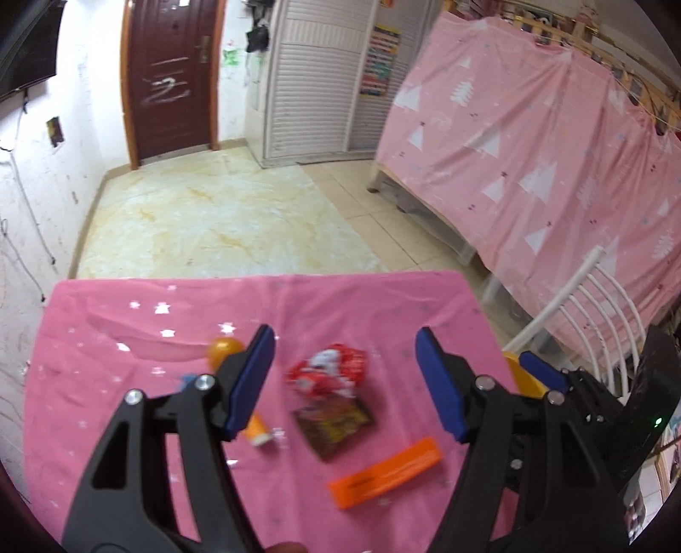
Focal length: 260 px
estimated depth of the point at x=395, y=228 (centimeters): 171.0
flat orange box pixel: x=385, y=472
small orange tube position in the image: x=259, y=431
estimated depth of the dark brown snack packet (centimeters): 17.8
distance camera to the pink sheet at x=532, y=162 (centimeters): 98.5
